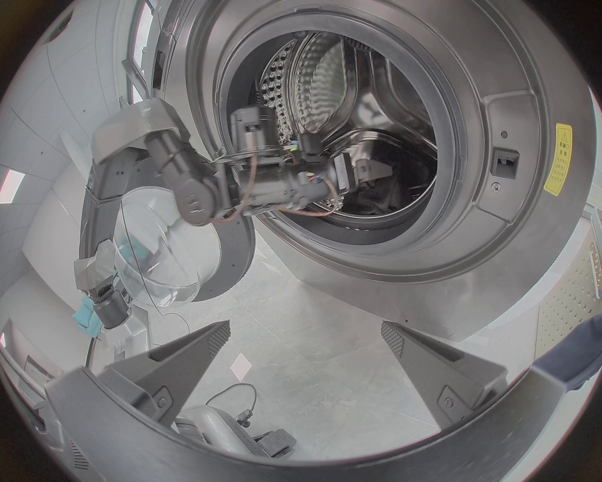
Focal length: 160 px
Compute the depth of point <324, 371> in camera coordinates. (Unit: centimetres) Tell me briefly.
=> Somewhere near 40 centimeters.
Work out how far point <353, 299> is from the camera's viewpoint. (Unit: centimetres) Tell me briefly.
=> Around 45 centimeters.
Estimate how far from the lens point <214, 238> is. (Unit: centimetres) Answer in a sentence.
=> Point <214, 238> sits about 34 centimeters away.
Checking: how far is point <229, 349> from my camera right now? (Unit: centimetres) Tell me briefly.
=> About 58 centimeters from the camera.
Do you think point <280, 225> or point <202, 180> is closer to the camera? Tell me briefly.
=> Point <202, 180>, I think.
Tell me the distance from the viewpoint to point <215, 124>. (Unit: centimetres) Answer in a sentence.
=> Point <215, 124> sits about 21 centimeters away.
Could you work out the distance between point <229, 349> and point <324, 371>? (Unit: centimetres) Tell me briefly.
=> About 42 centimeters.
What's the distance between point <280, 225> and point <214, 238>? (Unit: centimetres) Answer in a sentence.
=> It comes to 16 centimeters.
